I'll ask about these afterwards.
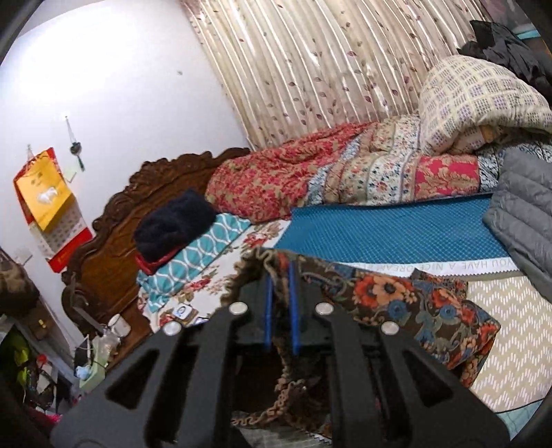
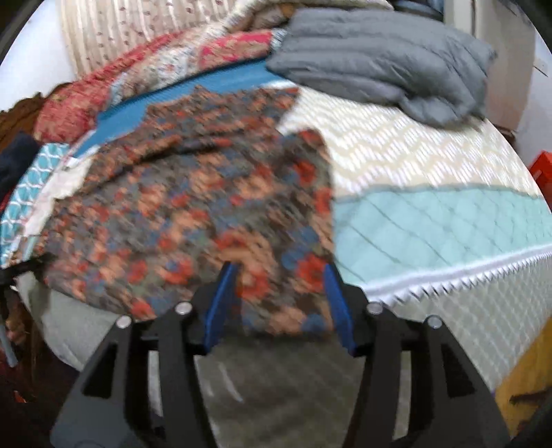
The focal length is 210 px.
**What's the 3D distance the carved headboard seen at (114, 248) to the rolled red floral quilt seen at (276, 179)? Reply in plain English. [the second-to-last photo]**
Estimated: 104.6 cm.

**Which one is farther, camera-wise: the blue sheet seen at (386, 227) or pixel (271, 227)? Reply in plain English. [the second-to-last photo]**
My answer is pixel (271, 227).

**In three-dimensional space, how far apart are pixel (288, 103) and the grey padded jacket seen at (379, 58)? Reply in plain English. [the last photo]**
~16.3 cm

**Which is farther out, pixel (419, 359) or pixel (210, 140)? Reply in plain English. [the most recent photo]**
Farther: pixel (210, 140)

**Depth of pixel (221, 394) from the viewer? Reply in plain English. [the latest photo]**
10.3 cm from the camera.

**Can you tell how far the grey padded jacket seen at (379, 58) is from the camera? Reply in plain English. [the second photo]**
Roughly 22.1 cm.

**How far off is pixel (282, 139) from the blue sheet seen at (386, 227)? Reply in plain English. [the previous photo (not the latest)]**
Close to 122.9 cm.

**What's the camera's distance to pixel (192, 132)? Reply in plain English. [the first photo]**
Depth: 144.4 cm.

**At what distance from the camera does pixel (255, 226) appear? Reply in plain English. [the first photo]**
The depth is 113.3 cm.

